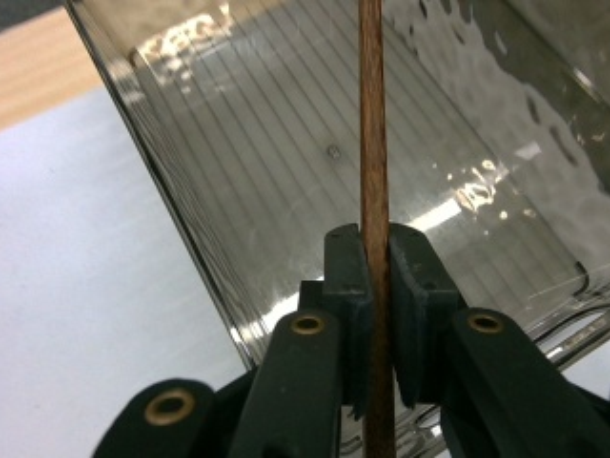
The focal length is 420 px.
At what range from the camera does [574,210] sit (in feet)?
0.669

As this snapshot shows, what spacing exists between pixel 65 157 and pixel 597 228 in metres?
0.290

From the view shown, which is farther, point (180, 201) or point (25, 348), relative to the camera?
point (25, 348)

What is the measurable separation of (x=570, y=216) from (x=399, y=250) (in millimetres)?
163

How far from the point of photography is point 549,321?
186 mm

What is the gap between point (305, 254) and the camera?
0.208 metres

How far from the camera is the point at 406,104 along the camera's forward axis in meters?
0.230

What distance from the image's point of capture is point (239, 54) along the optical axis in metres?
0.252

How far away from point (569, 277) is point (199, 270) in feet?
0.571

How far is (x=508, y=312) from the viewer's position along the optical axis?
19.1 centimetres

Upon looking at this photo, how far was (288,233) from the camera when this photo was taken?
21.2 centimetres

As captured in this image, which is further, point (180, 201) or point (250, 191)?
point (250, 191)

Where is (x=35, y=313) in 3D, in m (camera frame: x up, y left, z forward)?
(-0.042, 0.133, 0.215)

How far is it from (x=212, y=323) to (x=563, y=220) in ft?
0.604

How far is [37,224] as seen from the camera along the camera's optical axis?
0.231 meters

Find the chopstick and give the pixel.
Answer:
(372,144)

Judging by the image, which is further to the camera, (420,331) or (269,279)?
(269,279)

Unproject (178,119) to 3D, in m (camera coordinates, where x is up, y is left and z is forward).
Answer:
(0.062, 0.071, 0.241)
